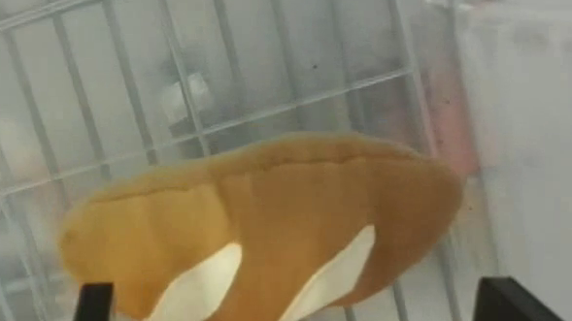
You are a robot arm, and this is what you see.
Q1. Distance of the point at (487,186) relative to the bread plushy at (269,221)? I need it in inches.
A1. That's roughly 4.7 in.

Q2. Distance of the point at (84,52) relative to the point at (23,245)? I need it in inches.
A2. That's roughly 3.3 in.

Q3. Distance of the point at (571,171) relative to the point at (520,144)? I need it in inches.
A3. That's roughly 0.9 in.

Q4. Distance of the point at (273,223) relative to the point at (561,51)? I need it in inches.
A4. That's roughly 5.5 in.

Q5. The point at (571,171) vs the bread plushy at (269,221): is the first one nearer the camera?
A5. nope

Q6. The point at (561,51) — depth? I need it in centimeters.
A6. I'd estimate 27.7 cm.

